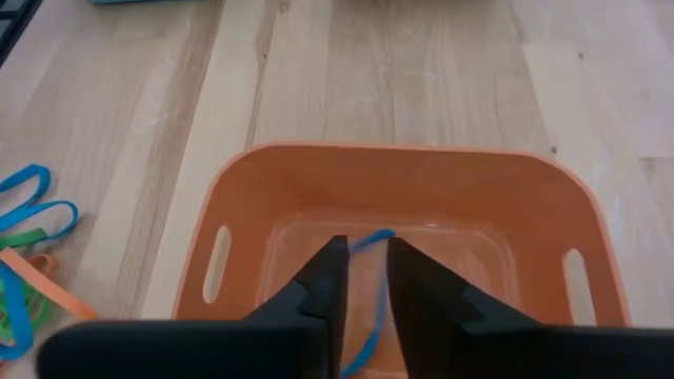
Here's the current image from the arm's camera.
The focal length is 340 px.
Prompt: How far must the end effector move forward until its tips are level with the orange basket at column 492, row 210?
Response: Approx. 61 millimeters.

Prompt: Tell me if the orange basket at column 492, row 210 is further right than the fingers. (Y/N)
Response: Y.

